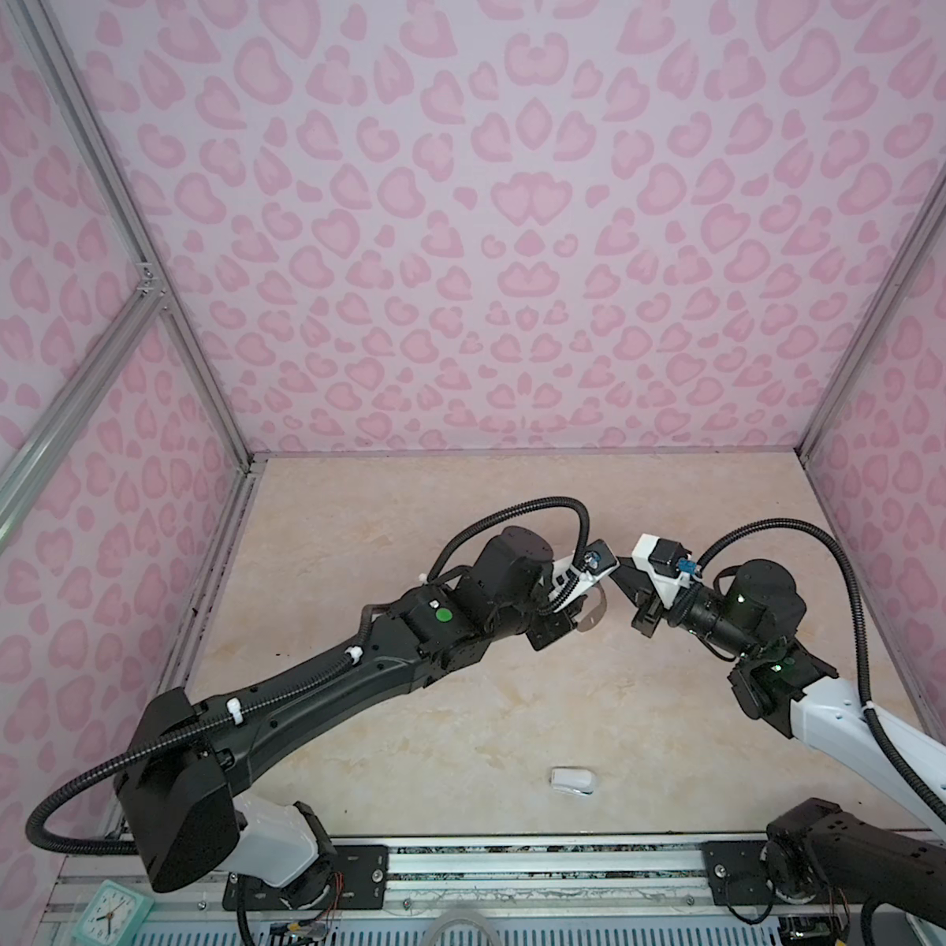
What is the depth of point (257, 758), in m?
0.44
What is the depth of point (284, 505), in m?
1.16
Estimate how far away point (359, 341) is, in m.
1.06
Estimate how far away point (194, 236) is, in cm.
91.0
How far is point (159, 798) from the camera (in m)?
0.44
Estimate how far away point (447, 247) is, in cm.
93.3
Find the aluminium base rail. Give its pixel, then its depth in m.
(862, 882), 0.581 m
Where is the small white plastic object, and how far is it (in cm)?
(567, 779), 81.0 cm
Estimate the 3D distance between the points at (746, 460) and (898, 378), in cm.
29.8
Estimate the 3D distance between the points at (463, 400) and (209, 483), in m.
0.52
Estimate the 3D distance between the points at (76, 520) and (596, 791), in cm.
79.8
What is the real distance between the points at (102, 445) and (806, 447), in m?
1.27
